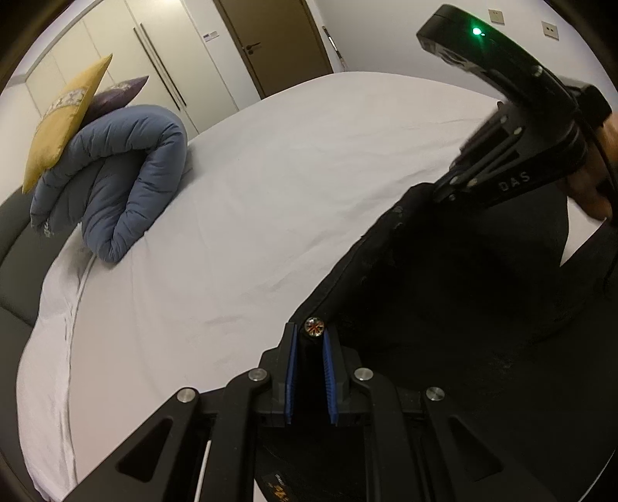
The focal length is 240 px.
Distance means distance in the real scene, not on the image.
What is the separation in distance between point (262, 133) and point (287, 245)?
20.95 inches

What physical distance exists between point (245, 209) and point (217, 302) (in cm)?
18.6

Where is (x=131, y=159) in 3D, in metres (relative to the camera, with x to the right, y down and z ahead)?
(-0.536, -0.329, 0.527)

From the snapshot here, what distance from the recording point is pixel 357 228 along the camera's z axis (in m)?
0.290

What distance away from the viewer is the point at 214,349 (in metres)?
0.265

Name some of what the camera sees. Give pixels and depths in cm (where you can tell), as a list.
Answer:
- black pants (444, 309)
- white bed (270, 193): 41.1 cm

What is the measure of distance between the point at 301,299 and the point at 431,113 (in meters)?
0.520

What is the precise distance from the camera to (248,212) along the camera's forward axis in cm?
40.3

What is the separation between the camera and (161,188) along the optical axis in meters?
0.570

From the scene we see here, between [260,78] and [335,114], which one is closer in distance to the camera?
[335,114]

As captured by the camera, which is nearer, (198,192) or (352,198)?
(352,198)

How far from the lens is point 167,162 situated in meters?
0.545

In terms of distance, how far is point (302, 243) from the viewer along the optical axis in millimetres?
310

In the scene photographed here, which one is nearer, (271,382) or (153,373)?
(271,382)

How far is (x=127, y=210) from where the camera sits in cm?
54.8

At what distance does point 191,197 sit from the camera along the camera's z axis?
556 mm

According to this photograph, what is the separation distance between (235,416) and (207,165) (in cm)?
77.7

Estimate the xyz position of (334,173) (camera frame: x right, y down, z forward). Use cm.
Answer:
(4.8, -15.7, 37.9)
